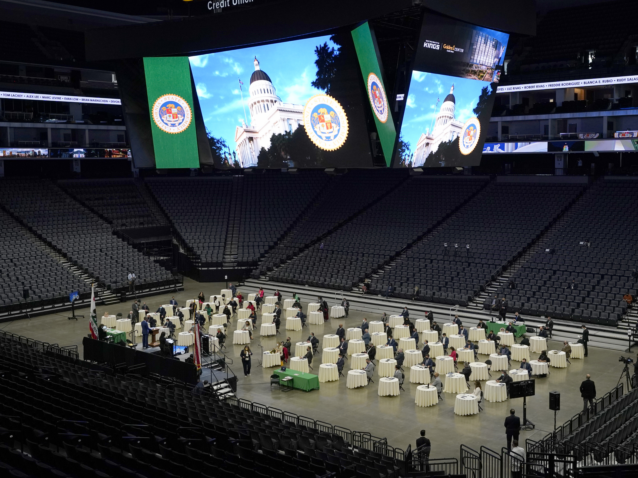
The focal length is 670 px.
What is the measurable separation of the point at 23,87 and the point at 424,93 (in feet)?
109

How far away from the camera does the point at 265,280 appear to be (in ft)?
145

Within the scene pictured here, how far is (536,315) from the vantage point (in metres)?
32.7

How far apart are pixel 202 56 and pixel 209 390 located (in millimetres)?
15284

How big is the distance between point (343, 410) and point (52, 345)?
527 inches

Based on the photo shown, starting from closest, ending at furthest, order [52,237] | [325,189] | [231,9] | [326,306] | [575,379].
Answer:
1. [575,379]
2. [231,9]
3. [326,306]
4. [52,237]
5. [325,189]

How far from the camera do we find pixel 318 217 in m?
50.2

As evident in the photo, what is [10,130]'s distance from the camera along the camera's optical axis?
50085mm

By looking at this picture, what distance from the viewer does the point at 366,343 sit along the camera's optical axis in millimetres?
28363

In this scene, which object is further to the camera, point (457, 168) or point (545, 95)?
point (545, 95)

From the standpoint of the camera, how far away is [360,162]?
89.1ft

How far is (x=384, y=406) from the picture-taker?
2239 centimetres

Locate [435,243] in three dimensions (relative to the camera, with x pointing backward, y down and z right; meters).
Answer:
(-42.14, 0.28, 7.35)

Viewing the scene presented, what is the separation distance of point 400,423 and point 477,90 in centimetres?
1549

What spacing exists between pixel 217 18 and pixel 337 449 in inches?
772

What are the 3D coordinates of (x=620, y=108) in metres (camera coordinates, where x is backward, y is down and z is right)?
(-42.53, -8.33, 19.20)

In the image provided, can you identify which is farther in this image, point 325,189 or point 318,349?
point 325,189

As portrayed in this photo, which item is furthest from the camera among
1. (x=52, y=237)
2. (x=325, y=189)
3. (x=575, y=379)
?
(x=325, y=189)

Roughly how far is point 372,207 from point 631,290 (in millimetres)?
21467

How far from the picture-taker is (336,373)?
995 inches

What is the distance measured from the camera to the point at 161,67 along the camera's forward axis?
3044 cm

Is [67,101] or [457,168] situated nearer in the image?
[457,168]

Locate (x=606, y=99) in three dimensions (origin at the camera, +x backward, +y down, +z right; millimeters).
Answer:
(-43538, -9094, 18725)
